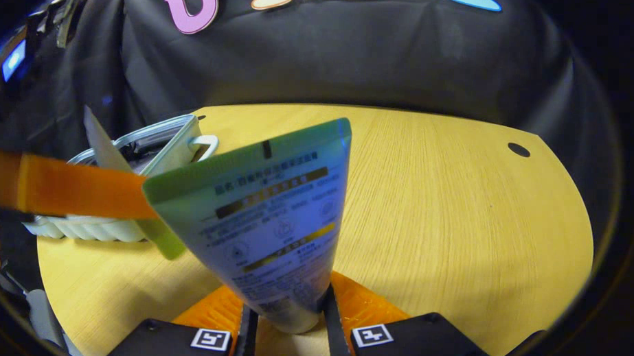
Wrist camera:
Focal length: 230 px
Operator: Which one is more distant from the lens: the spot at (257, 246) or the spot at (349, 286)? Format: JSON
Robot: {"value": "spot at (349, 286)"}
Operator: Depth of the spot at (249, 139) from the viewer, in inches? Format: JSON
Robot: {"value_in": 16.3}
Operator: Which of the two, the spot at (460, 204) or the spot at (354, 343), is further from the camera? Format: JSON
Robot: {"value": "spot at (460, 204)"}
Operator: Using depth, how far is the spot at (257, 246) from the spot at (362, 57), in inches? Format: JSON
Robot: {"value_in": 22.2}
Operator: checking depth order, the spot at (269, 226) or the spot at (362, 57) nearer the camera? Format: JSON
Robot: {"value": "spot at (269, 226)"}
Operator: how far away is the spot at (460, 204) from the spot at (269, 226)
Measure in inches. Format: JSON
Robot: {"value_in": 10.0}
